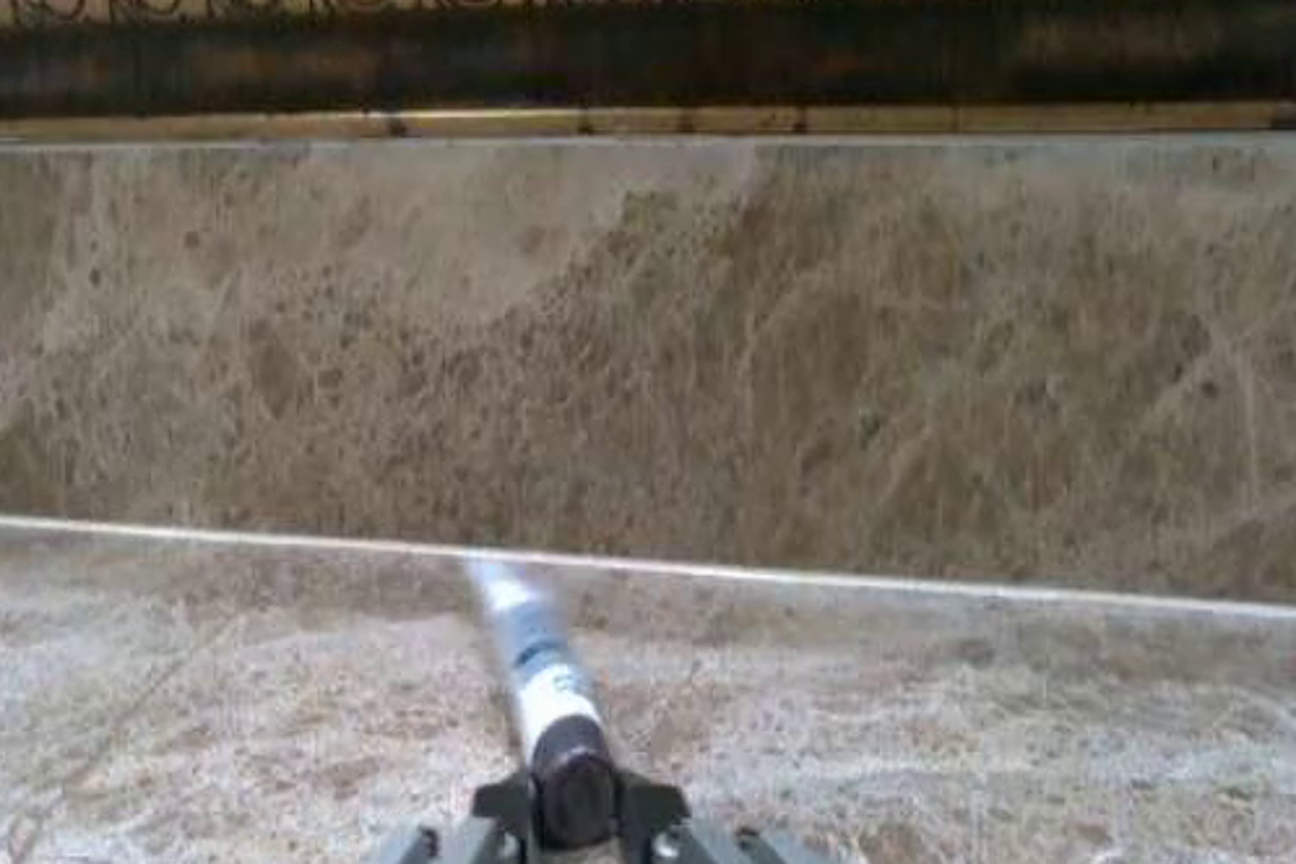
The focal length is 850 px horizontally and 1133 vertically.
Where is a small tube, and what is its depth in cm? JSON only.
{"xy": [553, 698], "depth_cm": 23.4}
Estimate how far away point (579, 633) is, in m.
0.299
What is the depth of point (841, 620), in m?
0.303
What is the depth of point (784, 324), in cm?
30.8
